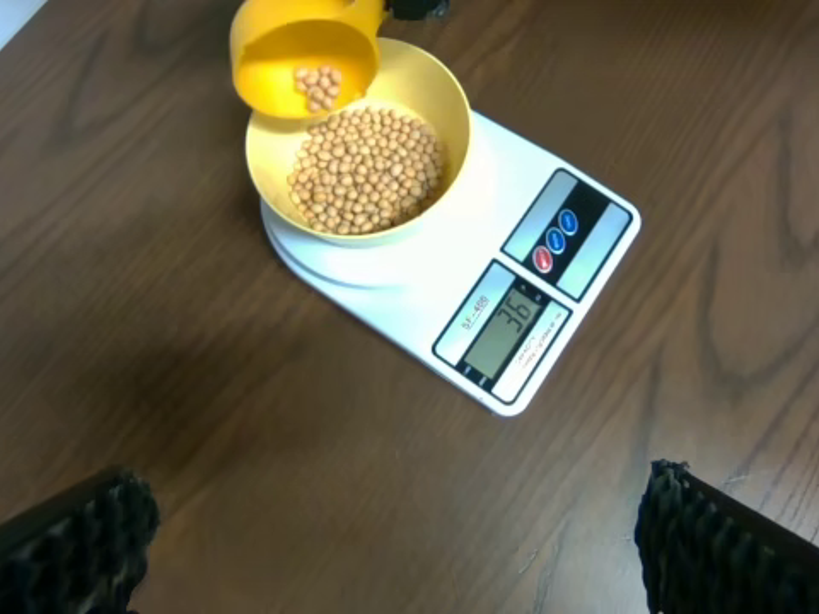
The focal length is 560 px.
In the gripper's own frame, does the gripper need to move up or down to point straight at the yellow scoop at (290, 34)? Up
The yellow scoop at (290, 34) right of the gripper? No
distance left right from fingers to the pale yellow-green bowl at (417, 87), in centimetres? 1.0 cm to the right
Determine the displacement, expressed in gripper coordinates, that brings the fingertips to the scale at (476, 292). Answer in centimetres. 4.4 cm to the right, 6.1 cm down, 22.2 cm forward
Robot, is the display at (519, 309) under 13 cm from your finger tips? No
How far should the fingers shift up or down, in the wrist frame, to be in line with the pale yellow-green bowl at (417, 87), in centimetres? 4.6 cm up
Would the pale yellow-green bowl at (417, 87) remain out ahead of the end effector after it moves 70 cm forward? No
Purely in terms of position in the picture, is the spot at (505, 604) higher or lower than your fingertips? Lower
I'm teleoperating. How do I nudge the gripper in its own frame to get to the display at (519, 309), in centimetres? 6.9 cm to the right, 7.0 cm down, 21.7 cm forward
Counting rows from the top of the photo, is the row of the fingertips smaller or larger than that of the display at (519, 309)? Larger
